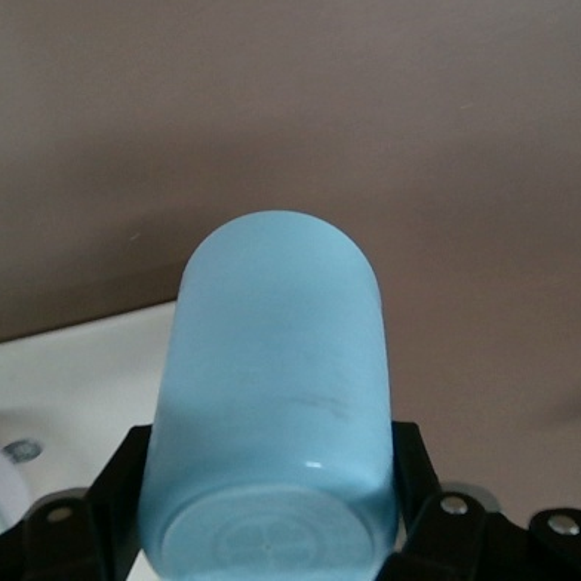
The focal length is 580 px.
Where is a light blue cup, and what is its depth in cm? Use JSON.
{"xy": [269, 480], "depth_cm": 11.2}
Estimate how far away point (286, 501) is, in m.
0.114
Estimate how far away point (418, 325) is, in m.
0.366
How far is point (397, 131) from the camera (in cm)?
33.3
